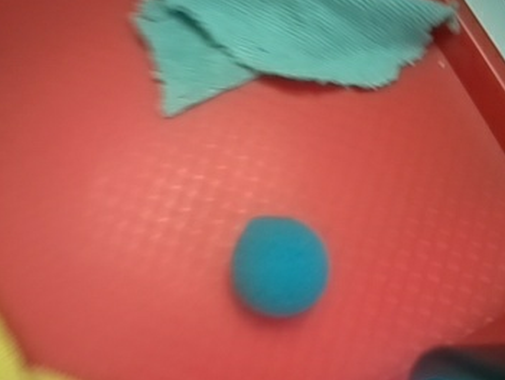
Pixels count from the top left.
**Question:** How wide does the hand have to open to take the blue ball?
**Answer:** It measures about 3.8 cm.

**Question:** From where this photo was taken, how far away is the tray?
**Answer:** Its depth is about 22.3 cm.

